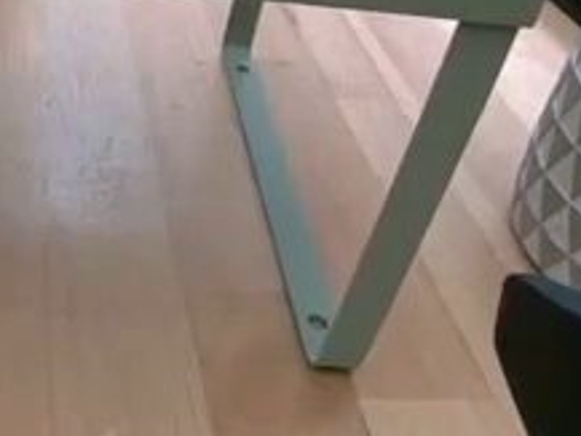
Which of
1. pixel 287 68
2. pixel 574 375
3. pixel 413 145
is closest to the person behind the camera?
pixel 574 375

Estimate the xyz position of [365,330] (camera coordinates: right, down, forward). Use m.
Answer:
(0.021, 0.033, 0.270)

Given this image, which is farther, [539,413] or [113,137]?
[113,137]

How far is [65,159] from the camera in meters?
0.34

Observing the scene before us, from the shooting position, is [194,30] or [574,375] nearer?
[574,375]

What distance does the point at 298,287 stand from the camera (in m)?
0.31

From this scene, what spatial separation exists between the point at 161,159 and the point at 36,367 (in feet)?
0.41

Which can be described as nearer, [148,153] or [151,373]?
[151,373]

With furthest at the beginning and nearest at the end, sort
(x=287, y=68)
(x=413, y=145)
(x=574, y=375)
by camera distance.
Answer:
(x=287, y=68) > (x=413, y=145) > (x=574, y=375)

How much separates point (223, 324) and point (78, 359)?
0.05 meters

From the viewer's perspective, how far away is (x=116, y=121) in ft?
1.20

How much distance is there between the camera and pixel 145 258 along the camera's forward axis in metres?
0.30

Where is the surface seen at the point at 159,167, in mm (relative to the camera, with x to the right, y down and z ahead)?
(-54, -21, 348)

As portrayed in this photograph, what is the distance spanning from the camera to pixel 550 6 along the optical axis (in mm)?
591

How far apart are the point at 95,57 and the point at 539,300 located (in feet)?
1.09

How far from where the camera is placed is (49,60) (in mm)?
394

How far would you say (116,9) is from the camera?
1.482ft

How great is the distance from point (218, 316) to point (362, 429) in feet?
0.19

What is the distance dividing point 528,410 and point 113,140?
0.890 feet

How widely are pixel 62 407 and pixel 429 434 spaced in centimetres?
10.9

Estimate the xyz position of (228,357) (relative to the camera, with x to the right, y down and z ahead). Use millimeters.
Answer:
(-20, 43, 277)

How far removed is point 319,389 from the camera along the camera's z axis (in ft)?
0.91

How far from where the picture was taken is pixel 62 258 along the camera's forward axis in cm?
29.2
